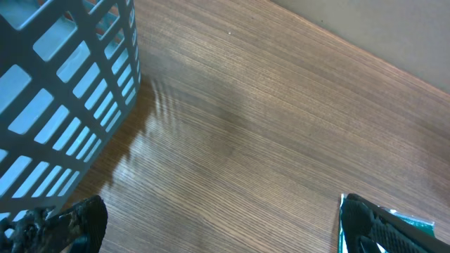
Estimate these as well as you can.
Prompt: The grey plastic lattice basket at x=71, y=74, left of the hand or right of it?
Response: Left

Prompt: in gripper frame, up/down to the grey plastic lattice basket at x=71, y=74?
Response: Up 3.9 cm

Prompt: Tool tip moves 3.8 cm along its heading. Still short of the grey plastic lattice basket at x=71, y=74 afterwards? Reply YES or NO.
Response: YES

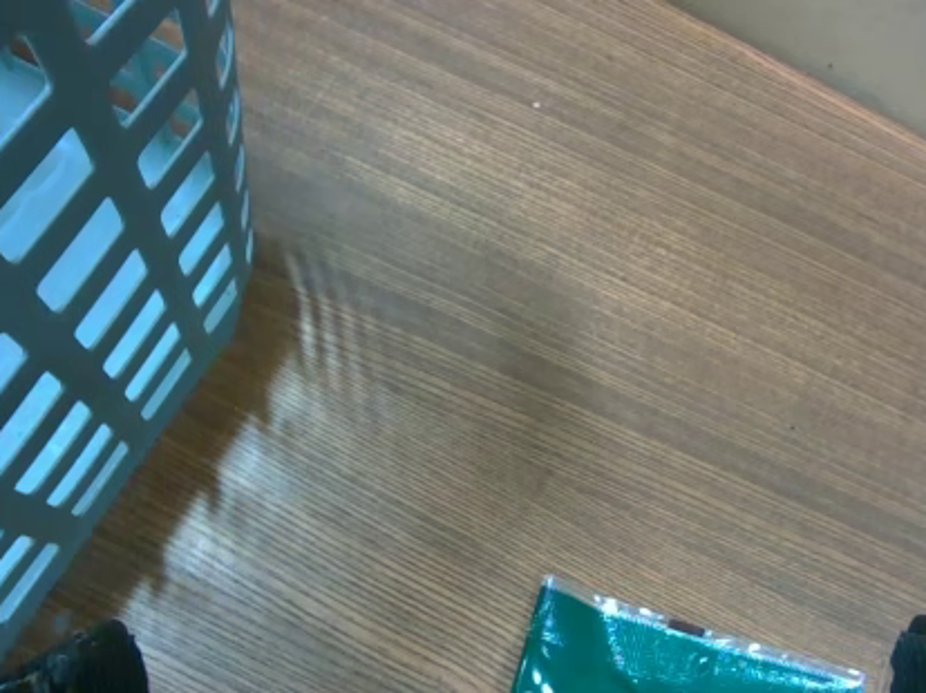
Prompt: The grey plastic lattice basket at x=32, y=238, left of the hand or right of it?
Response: Left

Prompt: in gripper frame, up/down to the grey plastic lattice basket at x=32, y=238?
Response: Up 3.8 cm

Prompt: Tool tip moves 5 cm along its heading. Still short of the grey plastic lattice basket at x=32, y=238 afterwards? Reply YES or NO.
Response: YES

